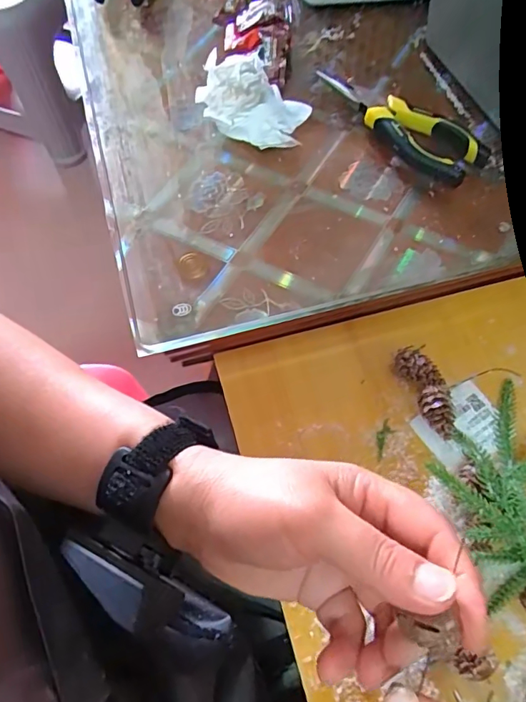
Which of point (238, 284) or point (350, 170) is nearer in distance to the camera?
point (238, 284)

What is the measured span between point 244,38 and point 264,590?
1.454 ft

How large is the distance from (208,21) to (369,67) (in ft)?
0.57

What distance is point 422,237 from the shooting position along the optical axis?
364mm

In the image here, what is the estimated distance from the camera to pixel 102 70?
1.446ft

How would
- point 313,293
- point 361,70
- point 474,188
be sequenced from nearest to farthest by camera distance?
point 313,293 < point 474,188 < point 361,70

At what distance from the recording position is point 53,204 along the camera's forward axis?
3.647 ft

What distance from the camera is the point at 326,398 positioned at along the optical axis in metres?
0.35

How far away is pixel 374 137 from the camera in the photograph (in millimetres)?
408

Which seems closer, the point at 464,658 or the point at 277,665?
the point at 464,658

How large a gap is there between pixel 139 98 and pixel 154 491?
1.139 feet

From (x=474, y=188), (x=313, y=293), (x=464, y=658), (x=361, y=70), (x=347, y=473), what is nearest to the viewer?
(x=347, y=473)

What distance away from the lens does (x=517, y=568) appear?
29.7cm

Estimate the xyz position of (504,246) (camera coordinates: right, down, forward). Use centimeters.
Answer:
(18.0, -7.7, 36.3)

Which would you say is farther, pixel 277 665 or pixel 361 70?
pixel 361 70

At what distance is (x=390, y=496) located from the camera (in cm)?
22.3

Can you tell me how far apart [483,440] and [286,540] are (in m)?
0.20

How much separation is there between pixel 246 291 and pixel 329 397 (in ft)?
0.32

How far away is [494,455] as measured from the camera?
0.33 meters

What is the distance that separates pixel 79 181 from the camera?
3.553ft

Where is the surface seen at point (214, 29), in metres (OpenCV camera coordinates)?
(-0.045, -0.303, 0.460)

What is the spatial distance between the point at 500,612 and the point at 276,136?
1.208ft

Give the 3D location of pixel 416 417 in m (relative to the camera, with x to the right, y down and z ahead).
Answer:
(0.108, 0.047, 0.345)
